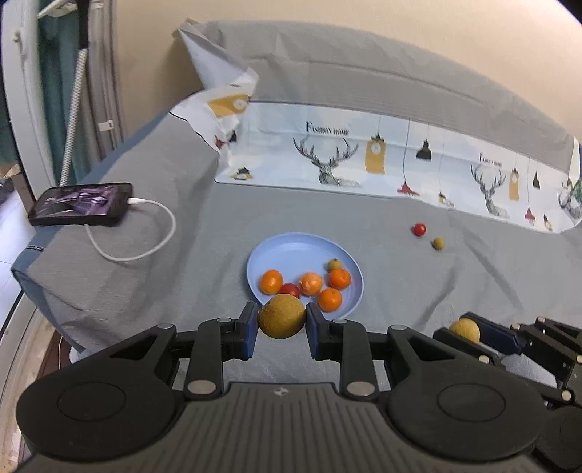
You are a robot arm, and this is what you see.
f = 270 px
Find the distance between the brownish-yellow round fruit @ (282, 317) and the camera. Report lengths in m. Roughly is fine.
0.13
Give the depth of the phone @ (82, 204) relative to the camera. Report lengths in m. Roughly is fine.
0.28
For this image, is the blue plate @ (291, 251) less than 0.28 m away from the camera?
No
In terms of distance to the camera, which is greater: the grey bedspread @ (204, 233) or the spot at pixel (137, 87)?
spot at pixel (137, 87)
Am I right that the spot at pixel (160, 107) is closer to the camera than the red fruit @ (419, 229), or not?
No
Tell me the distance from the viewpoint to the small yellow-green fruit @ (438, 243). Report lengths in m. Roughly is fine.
0.55
